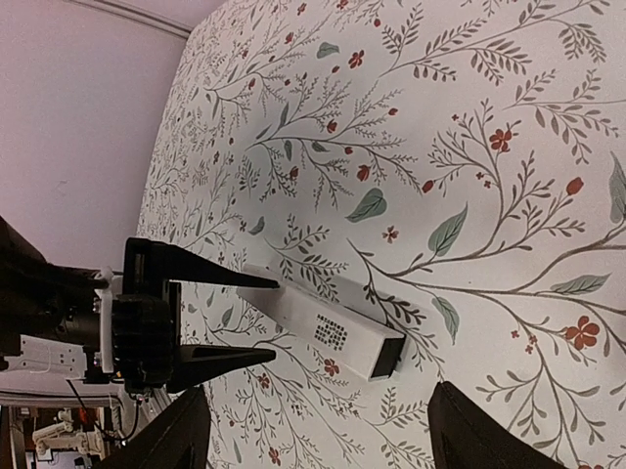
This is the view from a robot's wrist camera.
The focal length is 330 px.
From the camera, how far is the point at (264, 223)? 306 millimetres
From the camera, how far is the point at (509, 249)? 147 millimetres
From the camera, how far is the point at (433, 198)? 183 millimetres
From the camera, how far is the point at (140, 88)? 685 millimetres
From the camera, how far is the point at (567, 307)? 120 millimetres
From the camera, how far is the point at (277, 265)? 284 millimetres
